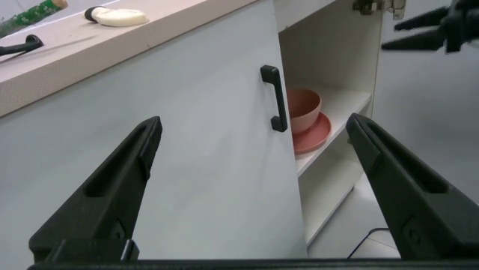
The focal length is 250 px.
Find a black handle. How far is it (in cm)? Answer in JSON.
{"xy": [270, 71], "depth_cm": 31.7}
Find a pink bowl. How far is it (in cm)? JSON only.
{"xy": [303, 97], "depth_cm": 63.5}
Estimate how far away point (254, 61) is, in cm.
31.0
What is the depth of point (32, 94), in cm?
16.4
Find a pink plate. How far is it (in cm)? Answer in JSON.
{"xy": [308, 139], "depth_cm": 57.2}
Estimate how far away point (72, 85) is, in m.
0.180
